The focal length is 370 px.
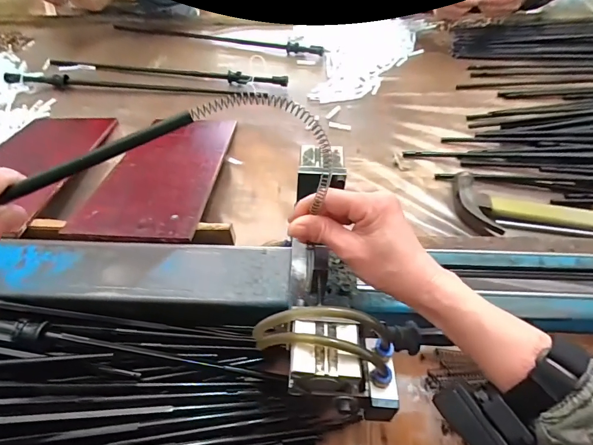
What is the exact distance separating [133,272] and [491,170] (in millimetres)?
598

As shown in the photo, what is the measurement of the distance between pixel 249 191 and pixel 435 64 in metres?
0.570

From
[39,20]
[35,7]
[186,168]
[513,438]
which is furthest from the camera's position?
[35,7]

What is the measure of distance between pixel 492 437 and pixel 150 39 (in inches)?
41.62

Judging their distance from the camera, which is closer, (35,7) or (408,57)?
(408,57)

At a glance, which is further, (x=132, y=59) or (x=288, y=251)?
(x=132, y=59)

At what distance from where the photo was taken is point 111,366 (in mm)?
381

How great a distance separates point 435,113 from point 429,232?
1.014ft

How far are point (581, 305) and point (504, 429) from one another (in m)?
0.226

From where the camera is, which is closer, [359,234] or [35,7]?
[359,234]

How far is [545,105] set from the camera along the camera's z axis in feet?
2.535

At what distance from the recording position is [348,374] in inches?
10.81

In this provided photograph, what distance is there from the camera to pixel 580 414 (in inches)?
9.21

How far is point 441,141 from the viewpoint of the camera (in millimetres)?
710

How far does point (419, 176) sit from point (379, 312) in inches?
13.74

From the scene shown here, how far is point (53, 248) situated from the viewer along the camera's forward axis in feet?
1.398

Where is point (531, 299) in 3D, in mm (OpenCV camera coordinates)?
(248, 81, 409)

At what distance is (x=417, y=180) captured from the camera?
645 mm

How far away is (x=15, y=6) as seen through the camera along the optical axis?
1.154m

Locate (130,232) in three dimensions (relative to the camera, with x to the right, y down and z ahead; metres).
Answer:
(-0.207, 0.012, 0.454)

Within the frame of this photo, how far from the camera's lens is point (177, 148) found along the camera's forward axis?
2.103 ft

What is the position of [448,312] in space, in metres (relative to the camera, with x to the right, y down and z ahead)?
(0.111, 0.066, 0.278)

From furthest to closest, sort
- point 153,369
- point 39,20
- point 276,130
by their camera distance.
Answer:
point 39,20 → point 276,130 → point 153,369
